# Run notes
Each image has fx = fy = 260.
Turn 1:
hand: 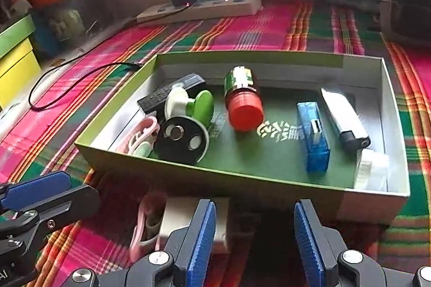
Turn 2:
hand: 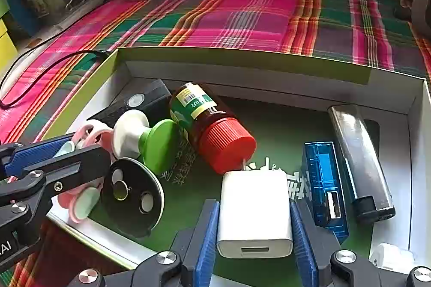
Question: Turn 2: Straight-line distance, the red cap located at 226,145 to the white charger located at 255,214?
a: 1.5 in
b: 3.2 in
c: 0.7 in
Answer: a

